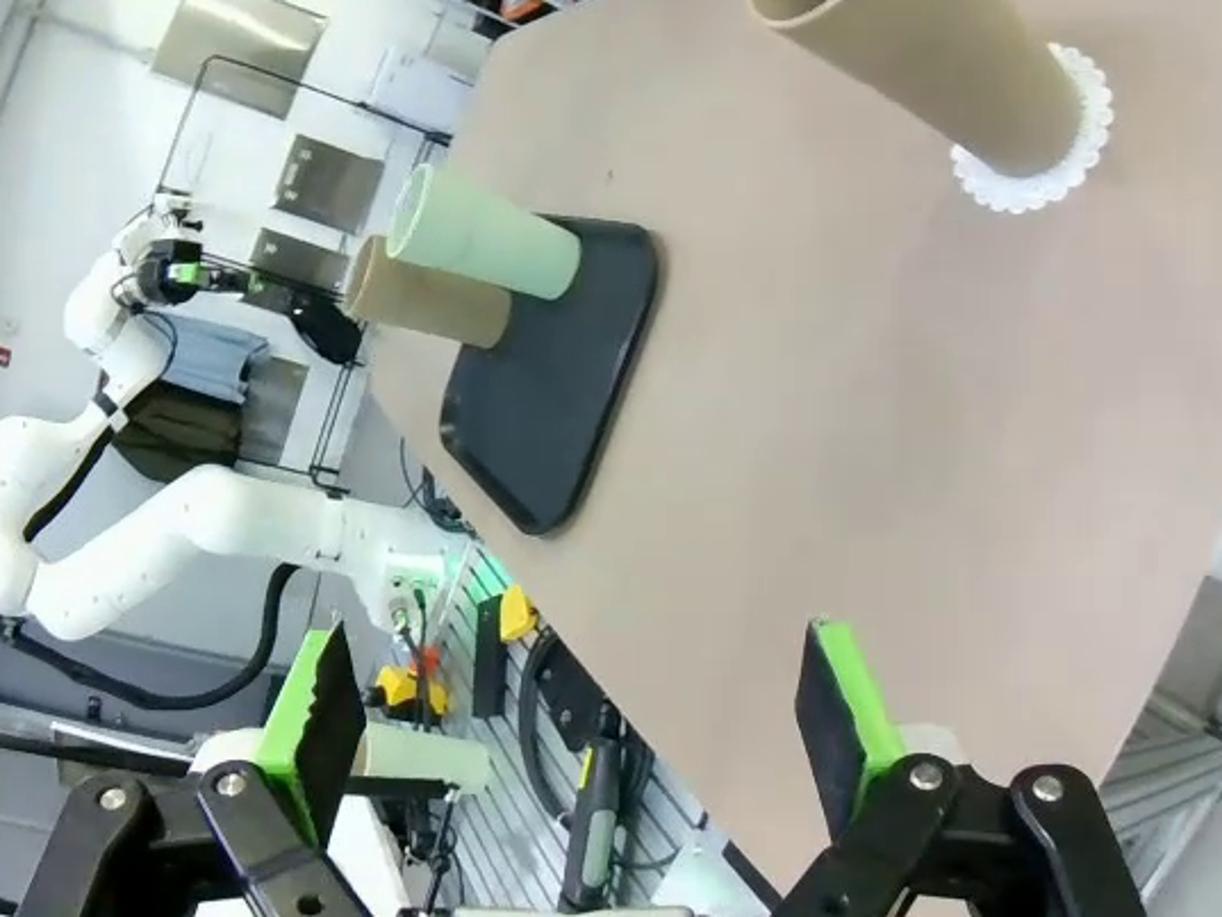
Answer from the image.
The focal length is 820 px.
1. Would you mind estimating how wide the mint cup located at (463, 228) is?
The mint cup located at (463, 228) is roughly 0.075 m across.
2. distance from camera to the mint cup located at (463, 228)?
The mint cup located at (463, 228) is at a depth of 0.662 m.
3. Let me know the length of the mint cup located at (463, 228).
The estimate for the length of the mint cup located at (463, 228) is 0.171 m.
